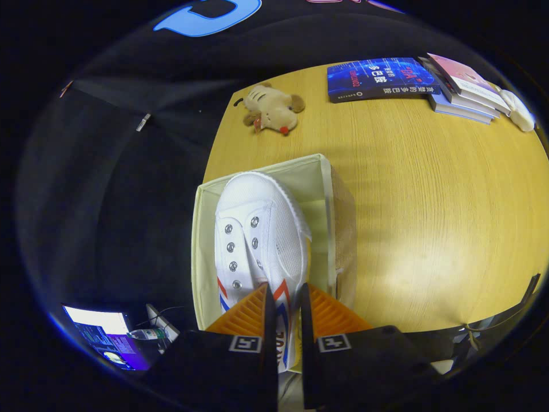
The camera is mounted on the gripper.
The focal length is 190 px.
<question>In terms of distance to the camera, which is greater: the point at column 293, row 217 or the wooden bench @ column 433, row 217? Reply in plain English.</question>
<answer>Of the point at column 293, row 217 and the wooden bench @ column 433, row 217, the one farther from the camera is the wooden bench @ column 433, row 217.</answer>
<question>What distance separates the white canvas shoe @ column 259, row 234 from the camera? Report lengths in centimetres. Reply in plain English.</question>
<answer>The z-distance from the camera to the white canvas shoe @ column 259, row 234 is 13.9 cm.</answer>
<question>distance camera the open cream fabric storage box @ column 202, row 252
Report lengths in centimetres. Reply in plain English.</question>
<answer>The range from the camera to the open cream fabric storage box @ column 202, row 252 is 24.4 cm.</answer>
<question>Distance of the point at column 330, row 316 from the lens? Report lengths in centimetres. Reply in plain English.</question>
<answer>The depth of the point at column 330, row 316 is 8.7 cm.</answer>
